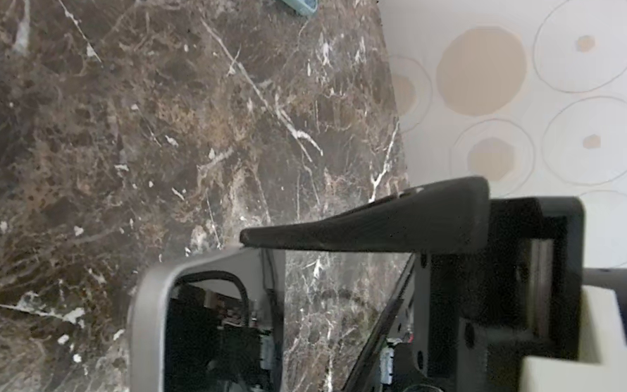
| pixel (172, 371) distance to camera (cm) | 9.2 |
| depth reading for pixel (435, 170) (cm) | 76.0 |
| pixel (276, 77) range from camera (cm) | 37.3 |
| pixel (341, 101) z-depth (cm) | 49.0 |
